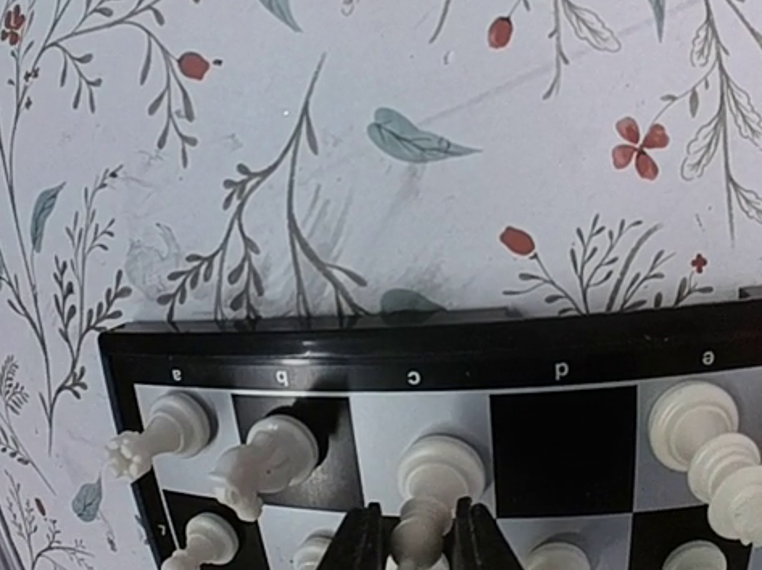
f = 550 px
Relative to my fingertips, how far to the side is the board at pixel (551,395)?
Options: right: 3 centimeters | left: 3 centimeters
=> right: 3 centimeters
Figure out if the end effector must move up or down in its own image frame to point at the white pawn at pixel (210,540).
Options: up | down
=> down
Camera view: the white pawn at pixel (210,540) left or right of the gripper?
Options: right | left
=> left
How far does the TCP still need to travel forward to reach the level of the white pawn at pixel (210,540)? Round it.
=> 2 centimeters.
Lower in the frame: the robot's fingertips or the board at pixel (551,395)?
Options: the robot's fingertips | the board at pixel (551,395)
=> the robot's fingertips
